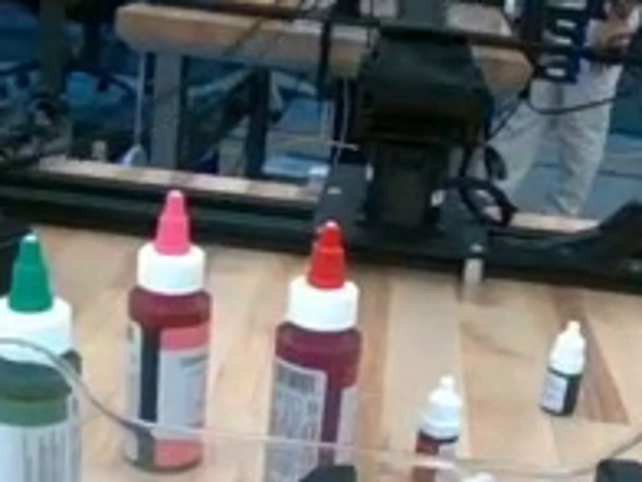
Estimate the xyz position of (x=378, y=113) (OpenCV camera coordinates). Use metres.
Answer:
(0.041, -0.087, 0.744)

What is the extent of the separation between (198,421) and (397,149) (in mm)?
344

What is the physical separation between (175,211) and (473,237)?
1.180 ft

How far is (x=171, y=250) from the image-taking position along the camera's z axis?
445mm

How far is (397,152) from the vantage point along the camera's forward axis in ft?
2.49

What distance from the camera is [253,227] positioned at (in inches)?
30.64

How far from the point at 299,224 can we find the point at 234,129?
1.83 meters

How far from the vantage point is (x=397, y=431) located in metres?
0.52

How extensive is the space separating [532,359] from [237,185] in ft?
1.11

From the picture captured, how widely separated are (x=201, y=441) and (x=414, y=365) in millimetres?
169

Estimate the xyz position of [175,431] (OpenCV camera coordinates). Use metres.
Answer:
(-0.063, 0.083, 0.461)

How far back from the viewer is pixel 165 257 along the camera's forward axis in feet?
1.46

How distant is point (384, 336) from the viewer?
64.2 cm

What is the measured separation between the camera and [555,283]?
0.77m

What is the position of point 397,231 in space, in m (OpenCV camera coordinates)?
(0.057, -0.006, 0.769)

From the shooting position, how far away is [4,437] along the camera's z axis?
378 mm

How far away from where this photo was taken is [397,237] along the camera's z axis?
76.1 cm
